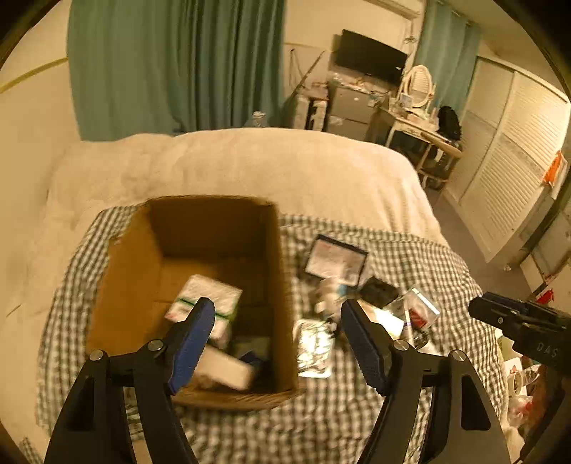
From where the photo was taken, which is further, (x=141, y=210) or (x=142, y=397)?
(x=141, y=210)

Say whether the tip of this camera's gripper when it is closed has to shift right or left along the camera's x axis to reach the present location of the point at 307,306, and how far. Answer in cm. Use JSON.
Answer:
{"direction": "right", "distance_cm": 4.8}

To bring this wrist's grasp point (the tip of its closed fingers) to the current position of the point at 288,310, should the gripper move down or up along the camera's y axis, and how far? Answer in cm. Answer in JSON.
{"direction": "down", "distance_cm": 3.5}

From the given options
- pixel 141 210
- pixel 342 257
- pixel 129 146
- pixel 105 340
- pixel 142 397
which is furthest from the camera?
pixel 129 146

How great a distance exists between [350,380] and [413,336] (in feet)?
0.487

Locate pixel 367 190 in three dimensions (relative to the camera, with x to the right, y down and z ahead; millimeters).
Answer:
(219, -128, 506)

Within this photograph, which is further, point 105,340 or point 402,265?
point 402,265

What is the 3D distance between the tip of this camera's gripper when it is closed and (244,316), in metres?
0.213

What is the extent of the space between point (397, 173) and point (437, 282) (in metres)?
0.335

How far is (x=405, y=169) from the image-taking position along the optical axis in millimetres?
582

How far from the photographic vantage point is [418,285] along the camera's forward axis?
1.271 ft

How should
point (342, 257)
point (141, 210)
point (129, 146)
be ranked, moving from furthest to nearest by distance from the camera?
point (129, 146) > point (342, 257) > point (141, 210)

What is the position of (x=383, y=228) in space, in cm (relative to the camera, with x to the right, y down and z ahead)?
(24.0, -3.1, 46.8)

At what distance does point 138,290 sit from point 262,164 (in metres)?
0.383

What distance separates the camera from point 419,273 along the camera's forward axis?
40.2 centimetres

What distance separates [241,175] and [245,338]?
1.151 ft

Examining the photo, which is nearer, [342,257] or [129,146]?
[342,257]

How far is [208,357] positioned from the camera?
0.217m

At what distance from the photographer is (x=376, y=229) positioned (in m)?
0.460

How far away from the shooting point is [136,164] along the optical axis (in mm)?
496

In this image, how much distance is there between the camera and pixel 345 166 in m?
0.527

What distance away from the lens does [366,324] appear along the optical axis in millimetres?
86

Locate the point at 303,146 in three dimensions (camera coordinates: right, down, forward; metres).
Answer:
(0.065, -0.252, 0.545)

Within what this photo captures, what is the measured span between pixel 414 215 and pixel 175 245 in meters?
0.562

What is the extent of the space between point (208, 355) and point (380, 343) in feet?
0.679

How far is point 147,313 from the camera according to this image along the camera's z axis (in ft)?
0.958

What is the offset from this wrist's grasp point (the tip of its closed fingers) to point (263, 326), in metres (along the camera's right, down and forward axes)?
(-0.023, 0.091, 0.180)
